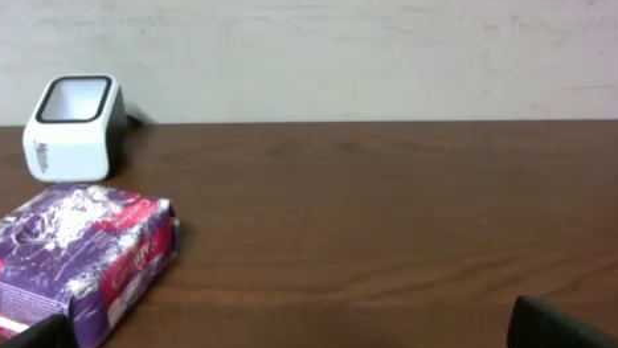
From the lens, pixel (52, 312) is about 25 centimetres away.
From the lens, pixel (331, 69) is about 57 centimetres away.
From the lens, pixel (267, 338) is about 29 centimetres away.
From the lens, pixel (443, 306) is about 32 centimetres away.
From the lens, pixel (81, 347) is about 25 centimetres away.
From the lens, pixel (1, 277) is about 25 centimetres away.
